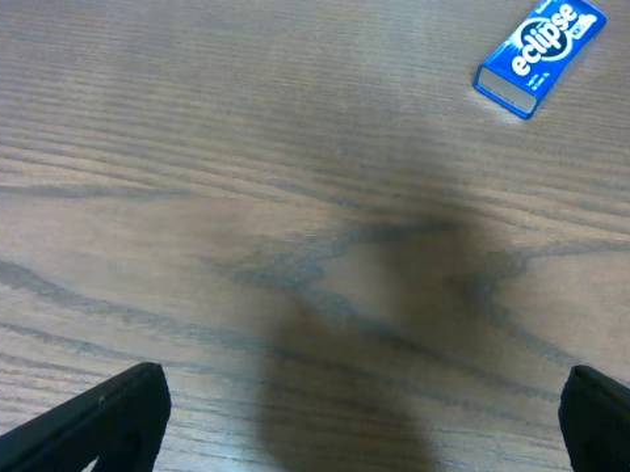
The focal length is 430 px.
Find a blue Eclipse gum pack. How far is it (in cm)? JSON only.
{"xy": [517, 76], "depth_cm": 22.6}
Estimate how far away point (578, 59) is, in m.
0.257
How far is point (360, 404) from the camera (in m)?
0.187
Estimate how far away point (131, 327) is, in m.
0.199
